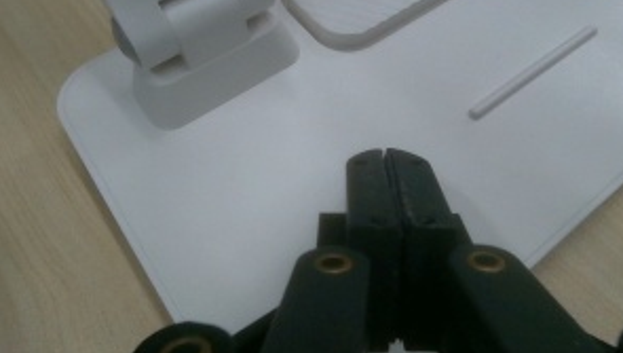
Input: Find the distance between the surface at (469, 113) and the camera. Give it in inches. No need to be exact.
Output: 5 inches
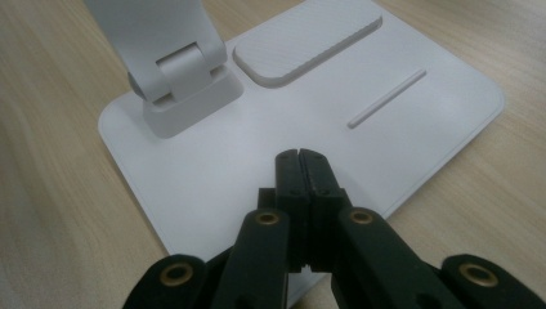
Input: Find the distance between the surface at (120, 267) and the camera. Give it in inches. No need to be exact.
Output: 5 inches
